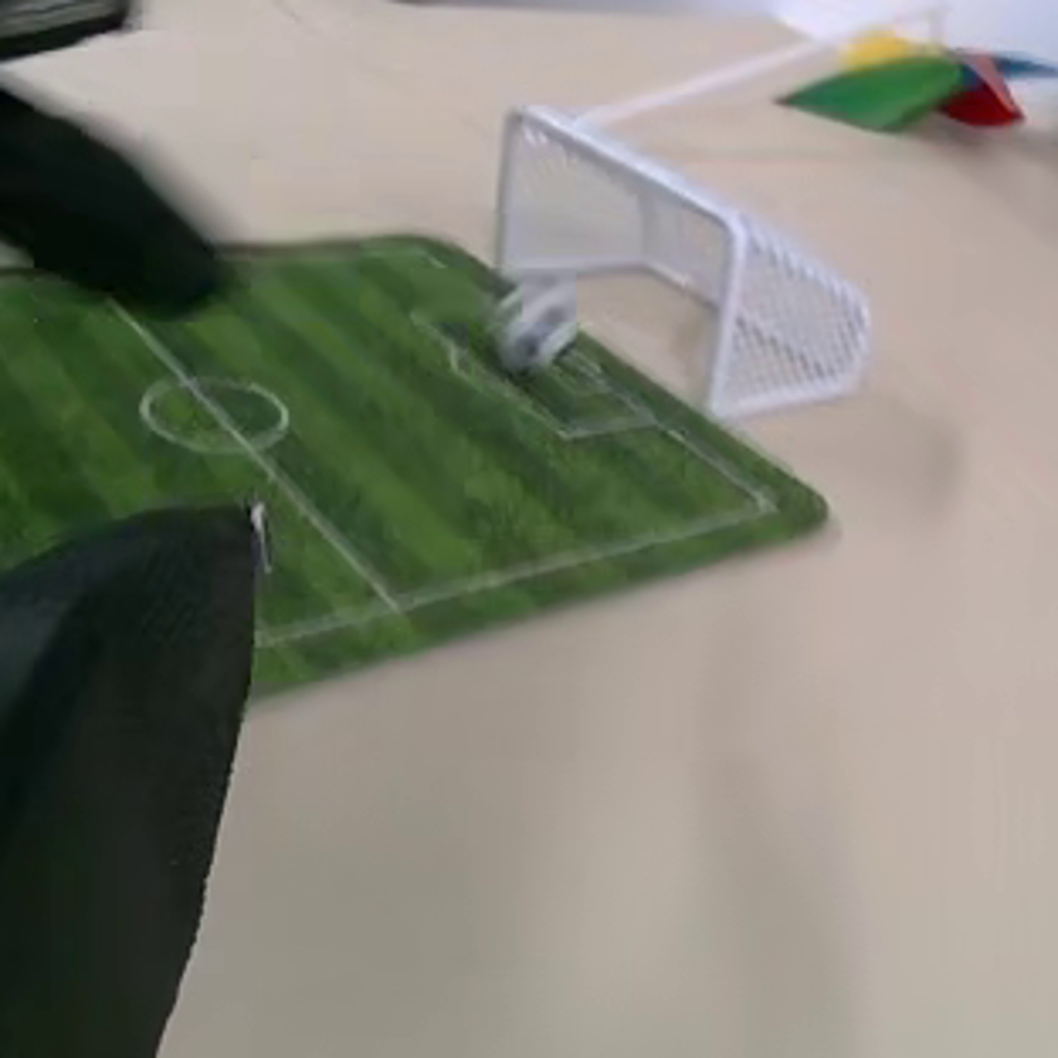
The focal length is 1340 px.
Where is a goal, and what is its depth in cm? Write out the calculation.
Location: (788, 323)
Opposite edges: (502, 159), (848, 391)
Size in pixels = √((848 − 502)² + (391 − 159)²) = 417 px
Actual size ≈ 12.9 cm
Distance from the camera = focal length × actual size / size in pixels = 1340 × 12.9 / 417 = 41.5 cm
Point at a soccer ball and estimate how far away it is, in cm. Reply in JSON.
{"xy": [537, 317], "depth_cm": 36.8}
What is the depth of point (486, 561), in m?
0.275
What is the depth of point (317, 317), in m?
0.368
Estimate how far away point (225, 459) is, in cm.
29.2
